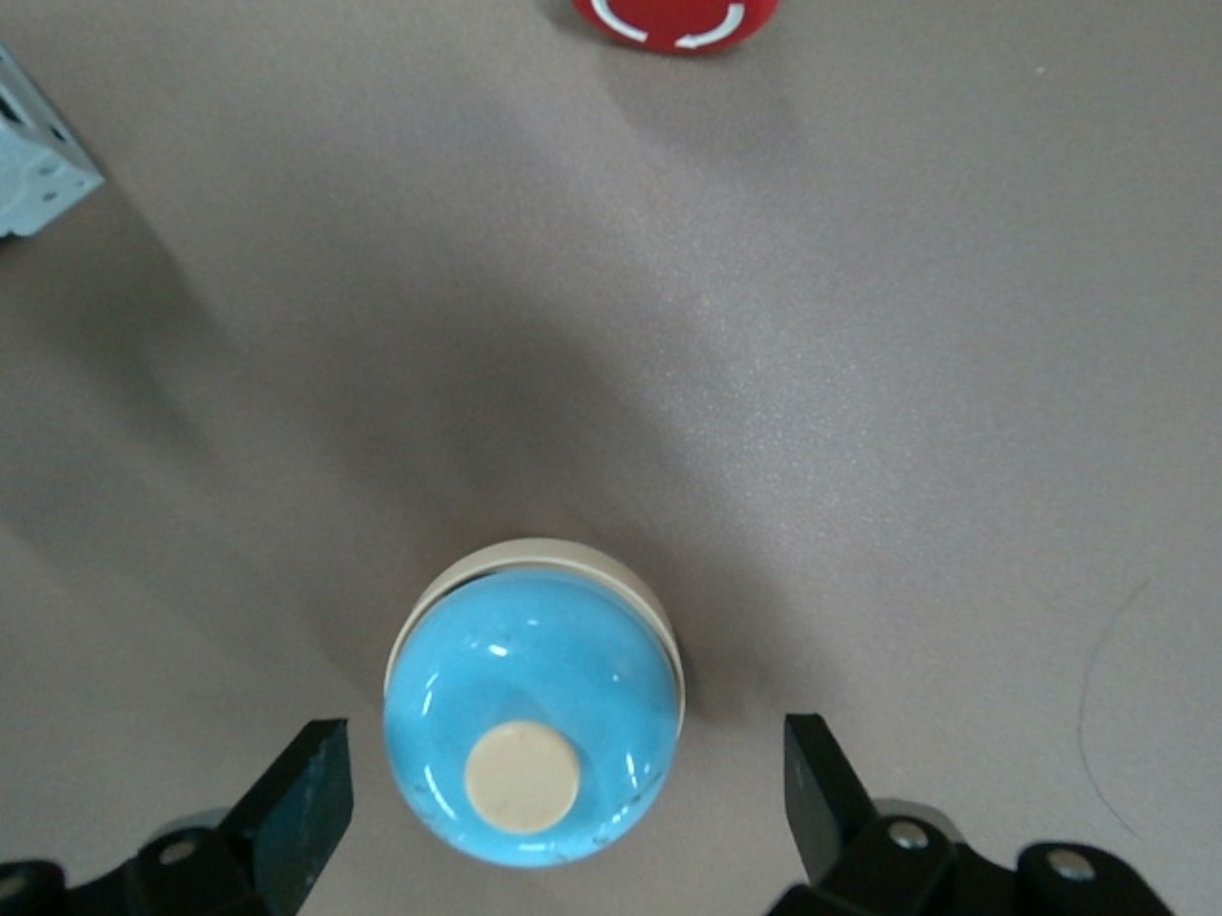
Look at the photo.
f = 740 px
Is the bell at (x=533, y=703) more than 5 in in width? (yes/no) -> no
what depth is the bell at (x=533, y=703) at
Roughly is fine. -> around 5 in
